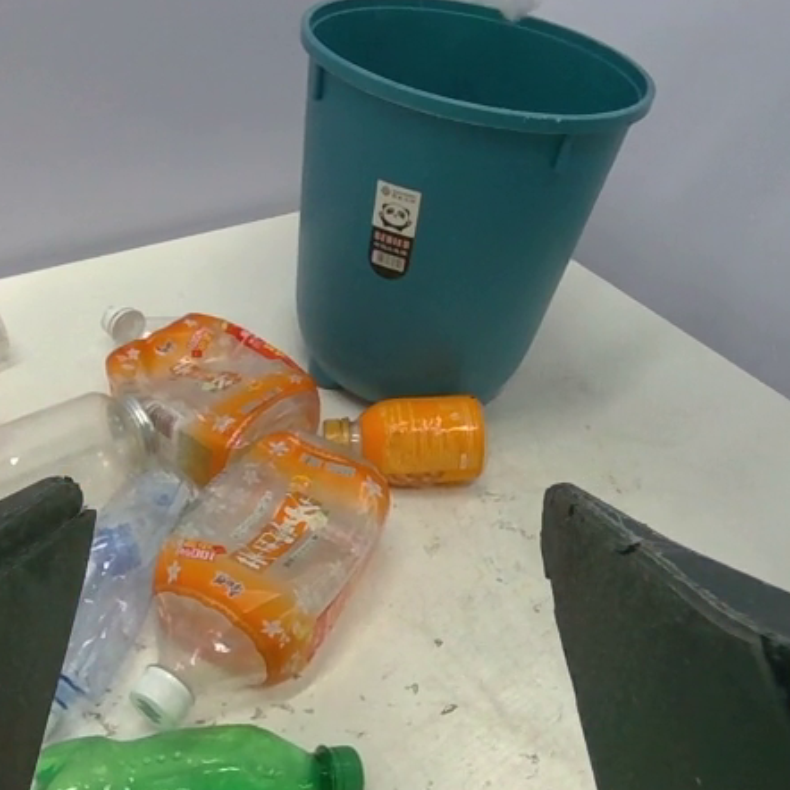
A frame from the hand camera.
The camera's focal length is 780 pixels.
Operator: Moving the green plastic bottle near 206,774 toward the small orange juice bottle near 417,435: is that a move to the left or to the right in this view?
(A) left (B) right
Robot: B
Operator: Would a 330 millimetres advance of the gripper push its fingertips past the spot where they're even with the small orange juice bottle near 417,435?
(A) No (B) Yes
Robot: B
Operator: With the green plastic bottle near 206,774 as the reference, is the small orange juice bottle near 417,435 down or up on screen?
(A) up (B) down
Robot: A
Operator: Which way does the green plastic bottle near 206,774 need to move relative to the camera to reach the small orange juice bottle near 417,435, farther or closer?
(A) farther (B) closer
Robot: A
